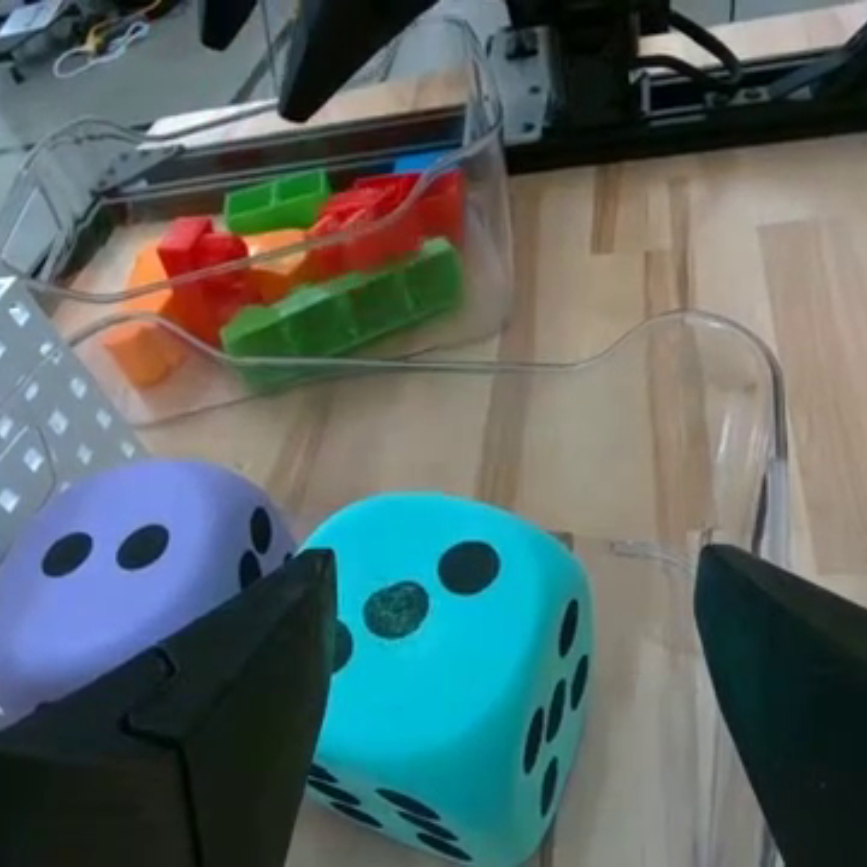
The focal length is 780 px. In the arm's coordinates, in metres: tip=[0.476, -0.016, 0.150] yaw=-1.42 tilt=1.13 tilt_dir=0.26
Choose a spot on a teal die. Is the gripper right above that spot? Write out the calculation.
Teal die: at (444, 675)
Spot straight below the gripper: below the image
Error right in the image ≈ -0.030 m
Error up in the image ≈ 0.029 m
Image right, in the arm's axes = (cos(yaw), sin(yaw)) = (cos(-1.42), sin(-1.42)) = (0.150, -0.989)
Image up, in the arm's axes = (-sin(yaw), cos(yaw)) = (0.989, 0.150)
Move = error right × image right + error up × image up = -0.030 × (0.150, -0.989) + 0.029 × (0.989, 0.150) = (0.024, 0.034) m
Target = tip + move = (0.476, -0.016) + (0.024, 0.034) = (0.500, 0.018) m
Length of the move = √(0.024² + 0.034²) = 0.042 m
Lined up (within 0.02 m)? 0.042 ≥ 0.02, so no
